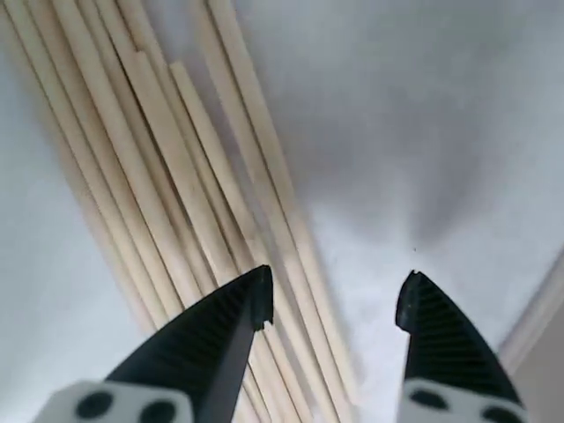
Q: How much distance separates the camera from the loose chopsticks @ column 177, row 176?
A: approx. 12.3 cm
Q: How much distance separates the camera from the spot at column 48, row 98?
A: approx. 11.3 cm
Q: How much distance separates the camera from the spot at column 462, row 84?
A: approx. 11.8 cm
